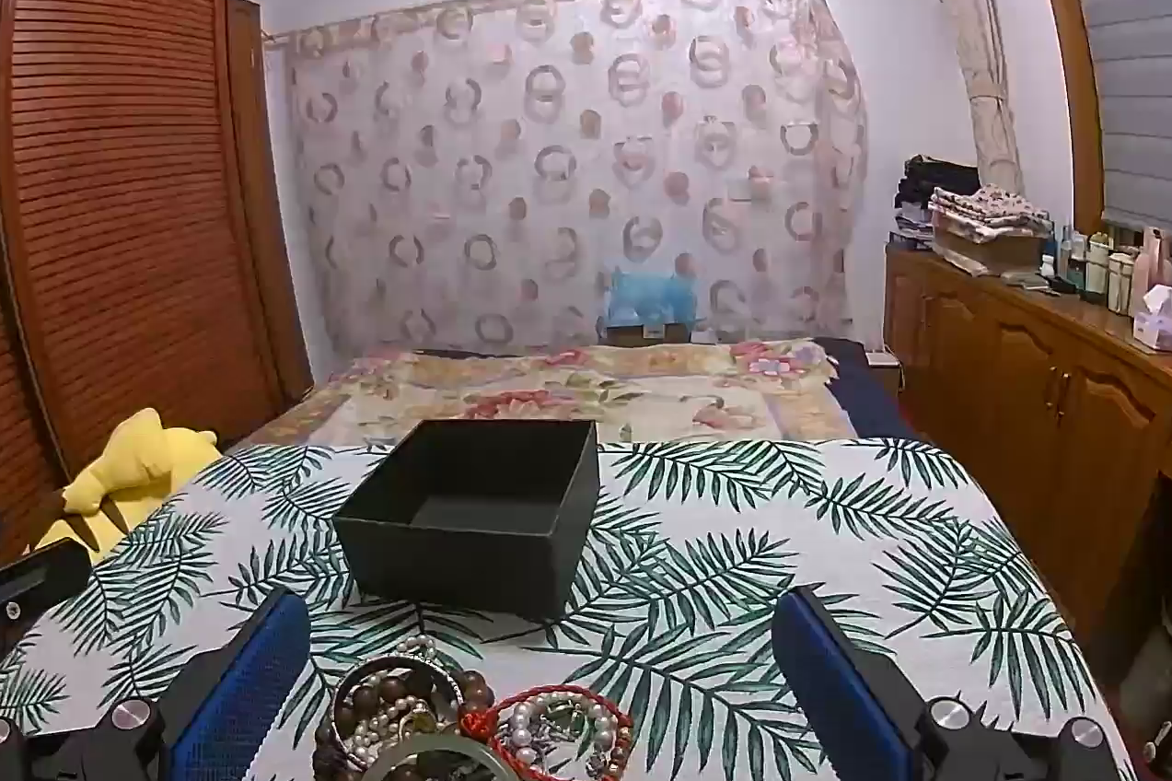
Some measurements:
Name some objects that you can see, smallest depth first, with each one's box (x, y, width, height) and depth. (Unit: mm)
white pearl bracelet: [342, 695, 91, 70]; 223 mm
black open box: [333, 420, 266, 200]; 384 mm
yellow plush toy: [38, 408, 183, 152]; 659 mm
cardboard box: [600, 322, 92, 25]; 1960 mm

